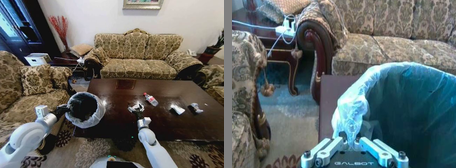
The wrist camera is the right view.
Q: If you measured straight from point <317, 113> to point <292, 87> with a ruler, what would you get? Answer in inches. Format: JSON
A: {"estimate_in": 14.0}
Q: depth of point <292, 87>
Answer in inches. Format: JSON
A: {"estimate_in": 59.0}
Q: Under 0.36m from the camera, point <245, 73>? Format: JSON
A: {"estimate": false}
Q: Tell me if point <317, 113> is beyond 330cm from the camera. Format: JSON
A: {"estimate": false}
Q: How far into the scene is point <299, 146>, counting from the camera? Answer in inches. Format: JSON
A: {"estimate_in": 45.4}
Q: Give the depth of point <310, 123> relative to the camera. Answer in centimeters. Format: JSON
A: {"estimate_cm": 132.6}
